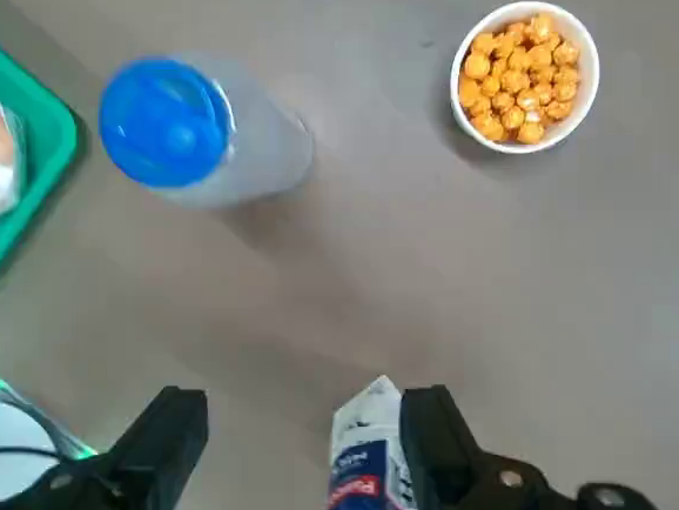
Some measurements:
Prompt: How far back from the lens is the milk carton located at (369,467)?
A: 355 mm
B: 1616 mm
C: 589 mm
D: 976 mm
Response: A: 355 mm

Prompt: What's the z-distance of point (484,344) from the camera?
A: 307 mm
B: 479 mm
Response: B: 479 mm

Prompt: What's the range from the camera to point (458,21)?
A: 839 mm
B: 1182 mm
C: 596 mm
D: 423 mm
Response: D: 423 mm

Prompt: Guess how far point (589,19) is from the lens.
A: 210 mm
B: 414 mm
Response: B: 414 mm

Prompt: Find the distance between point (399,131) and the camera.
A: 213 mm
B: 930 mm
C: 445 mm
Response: C: 445 mm

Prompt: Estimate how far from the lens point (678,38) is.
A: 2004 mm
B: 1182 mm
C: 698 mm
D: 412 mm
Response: D: 412 mm

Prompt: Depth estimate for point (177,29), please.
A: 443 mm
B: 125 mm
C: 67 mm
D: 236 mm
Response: A: 443 mm

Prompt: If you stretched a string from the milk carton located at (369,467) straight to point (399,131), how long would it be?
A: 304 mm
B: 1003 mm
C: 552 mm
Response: A: 304 mm

